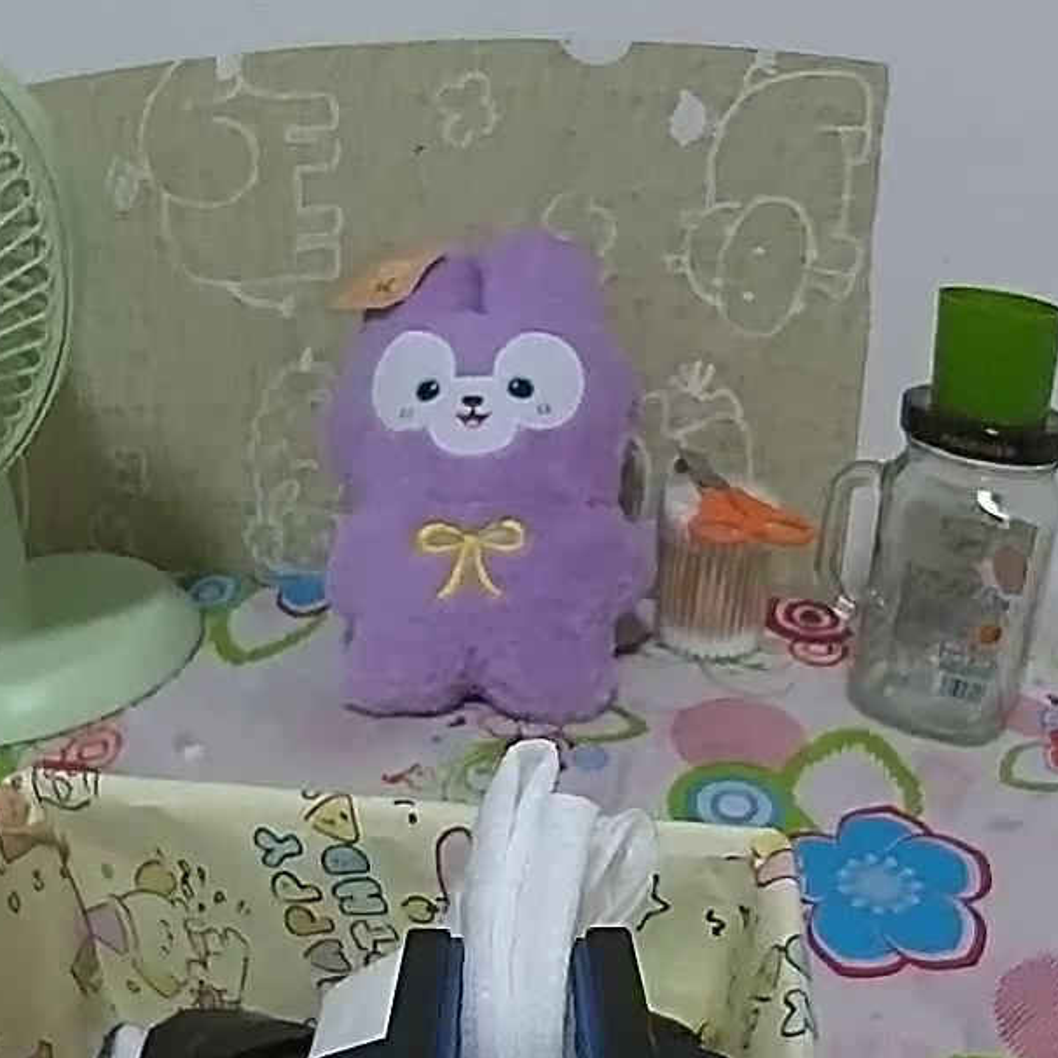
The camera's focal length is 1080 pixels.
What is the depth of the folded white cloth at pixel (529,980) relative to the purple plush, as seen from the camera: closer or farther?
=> Closer.
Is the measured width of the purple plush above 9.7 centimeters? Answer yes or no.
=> Yes.
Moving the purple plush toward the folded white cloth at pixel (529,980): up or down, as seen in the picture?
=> Down.
